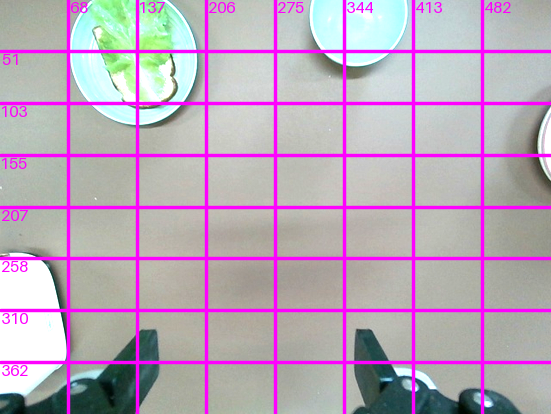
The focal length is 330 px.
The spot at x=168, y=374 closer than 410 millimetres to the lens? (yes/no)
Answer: No
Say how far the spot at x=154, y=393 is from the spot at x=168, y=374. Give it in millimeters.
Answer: About 54 millimetres
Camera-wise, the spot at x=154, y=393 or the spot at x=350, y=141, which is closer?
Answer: The spot at x=350, y=141
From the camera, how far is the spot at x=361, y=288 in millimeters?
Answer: About 584 millimetres
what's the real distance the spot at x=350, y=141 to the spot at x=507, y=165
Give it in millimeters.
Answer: About 259 millimetres
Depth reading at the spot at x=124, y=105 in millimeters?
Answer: About 538 millimetres
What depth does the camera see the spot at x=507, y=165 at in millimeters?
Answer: About 536 millimetres
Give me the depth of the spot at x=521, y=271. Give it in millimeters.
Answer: About 566 millimetres
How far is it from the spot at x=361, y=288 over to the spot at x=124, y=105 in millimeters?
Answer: About 503 millimetres
